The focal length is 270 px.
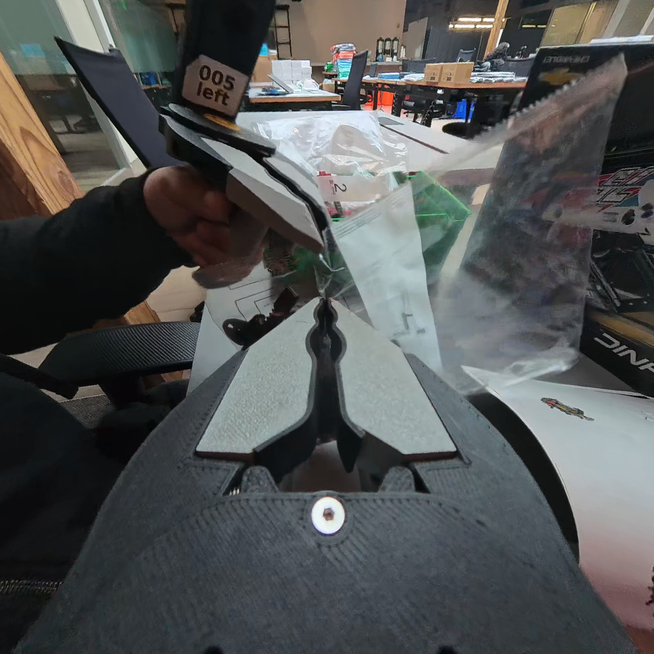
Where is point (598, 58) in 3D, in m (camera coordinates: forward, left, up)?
(0.247, -0.245, 0.241)

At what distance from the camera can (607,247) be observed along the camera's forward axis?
0.926 feet

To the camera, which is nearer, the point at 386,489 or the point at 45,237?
the point at 386,489

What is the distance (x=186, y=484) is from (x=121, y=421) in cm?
23.8

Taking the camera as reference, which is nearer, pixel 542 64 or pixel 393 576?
pixel 393 576

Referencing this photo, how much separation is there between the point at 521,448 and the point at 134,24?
23.356 ft

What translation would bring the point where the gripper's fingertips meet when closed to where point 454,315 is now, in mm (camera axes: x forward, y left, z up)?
(20, -81, -7)

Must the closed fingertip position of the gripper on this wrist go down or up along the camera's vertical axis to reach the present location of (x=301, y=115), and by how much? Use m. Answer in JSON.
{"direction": "up", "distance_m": 0.349}

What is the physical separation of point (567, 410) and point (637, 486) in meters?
0.065

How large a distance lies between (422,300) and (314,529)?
0.191 m

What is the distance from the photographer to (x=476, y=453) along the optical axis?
2.54 inches

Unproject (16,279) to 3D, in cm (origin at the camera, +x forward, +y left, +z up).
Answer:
(25.0, 28.3, 4.3)

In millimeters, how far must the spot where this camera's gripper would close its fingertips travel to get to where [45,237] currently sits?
277

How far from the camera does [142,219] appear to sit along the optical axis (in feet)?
0.761

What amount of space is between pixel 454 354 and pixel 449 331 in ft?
0.053

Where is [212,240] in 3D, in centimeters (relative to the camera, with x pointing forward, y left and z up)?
(20.6, 8.6, 6.5)

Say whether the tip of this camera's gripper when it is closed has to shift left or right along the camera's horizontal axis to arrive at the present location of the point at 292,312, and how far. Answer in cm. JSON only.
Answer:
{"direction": "left", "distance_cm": 1.9}

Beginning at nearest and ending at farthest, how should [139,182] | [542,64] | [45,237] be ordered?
[139,182]
[45,237]
[542,64]

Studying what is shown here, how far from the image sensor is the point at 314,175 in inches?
17.38

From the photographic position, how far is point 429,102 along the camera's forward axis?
10.216 feet

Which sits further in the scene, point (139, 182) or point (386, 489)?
point (139, 182)

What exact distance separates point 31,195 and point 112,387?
507 millimetres

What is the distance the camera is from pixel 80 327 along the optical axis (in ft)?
0.994

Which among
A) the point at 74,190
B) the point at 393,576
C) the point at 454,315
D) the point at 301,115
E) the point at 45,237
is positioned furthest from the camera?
the point at 74,190

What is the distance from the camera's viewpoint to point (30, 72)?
277.5cm

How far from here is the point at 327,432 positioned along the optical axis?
0.517 feet

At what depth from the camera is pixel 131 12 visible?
4.287m
